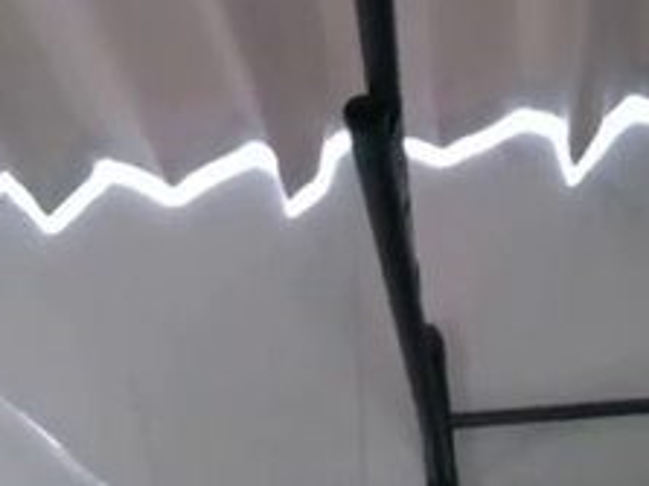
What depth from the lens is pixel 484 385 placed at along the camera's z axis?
4.080 feet

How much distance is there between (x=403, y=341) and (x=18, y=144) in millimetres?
824

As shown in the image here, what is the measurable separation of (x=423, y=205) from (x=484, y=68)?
0.209 meters

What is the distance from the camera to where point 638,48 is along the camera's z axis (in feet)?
4.261

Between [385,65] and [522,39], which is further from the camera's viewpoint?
[522,39]

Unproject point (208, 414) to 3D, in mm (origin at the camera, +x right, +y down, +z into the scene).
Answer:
(-154, 225, 1255)

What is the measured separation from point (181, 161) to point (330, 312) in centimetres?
33.3

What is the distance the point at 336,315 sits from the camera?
1294mm

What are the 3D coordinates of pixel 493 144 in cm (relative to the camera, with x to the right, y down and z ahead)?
(24.3, -14.5, 138.7)

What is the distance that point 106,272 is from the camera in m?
1.362

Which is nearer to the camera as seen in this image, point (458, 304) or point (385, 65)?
point (385, 65)

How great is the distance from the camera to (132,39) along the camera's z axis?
122.6cm

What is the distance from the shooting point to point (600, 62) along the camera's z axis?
128.6 cm

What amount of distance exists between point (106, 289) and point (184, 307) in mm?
122

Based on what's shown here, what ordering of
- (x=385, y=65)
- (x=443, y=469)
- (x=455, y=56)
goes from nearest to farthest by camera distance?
(x=385, y=65) < (x=443, y=469) < (x=455, y=56)

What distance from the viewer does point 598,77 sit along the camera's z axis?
1307 mm

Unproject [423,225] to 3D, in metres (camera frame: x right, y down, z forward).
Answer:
(0.138, -0.026, 1.347)

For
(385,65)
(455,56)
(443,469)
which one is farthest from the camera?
(455,56)

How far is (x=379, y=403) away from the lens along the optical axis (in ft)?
4.052

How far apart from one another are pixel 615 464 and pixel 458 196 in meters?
0.416

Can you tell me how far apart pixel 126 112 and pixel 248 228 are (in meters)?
0.243

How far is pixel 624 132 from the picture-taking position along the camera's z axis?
1.371 m
